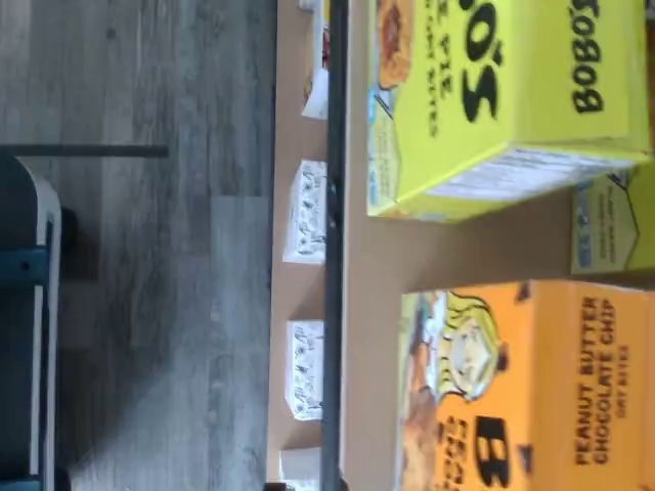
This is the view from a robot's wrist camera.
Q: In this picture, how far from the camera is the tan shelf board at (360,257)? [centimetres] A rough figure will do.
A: 31 centimeters
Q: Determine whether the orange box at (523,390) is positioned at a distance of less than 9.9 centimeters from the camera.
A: no
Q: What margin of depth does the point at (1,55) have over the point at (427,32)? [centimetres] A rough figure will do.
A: 77 centimeters
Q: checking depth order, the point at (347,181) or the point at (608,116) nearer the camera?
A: the point at (608,116)
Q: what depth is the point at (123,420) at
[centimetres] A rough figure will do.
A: 97 centimeters
